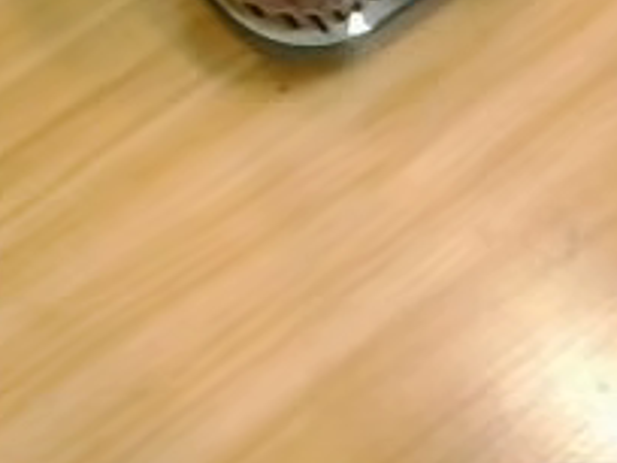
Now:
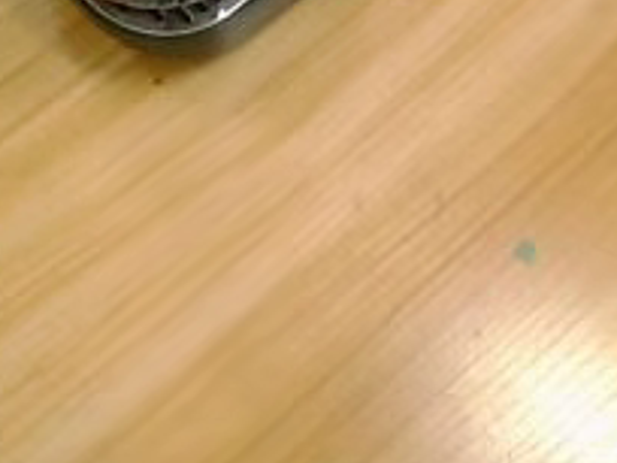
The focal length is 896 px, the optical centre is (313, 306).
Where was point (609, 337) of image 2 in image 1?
out of view
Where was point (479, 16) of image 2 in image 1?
out of view
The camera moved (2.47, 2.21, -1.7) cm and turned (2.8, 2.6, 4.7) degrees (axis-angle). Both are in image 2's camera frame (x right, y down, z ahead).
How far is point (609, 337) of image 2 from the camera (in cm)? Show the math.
Same point in image 1: out of view, so can't triangulate
Estimated depth: about 29.1 cm
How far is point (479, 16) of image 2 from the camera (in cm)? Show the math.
Same point in image 1: out of view, so can't triangulate
Estimated depth: about 31.8 cm
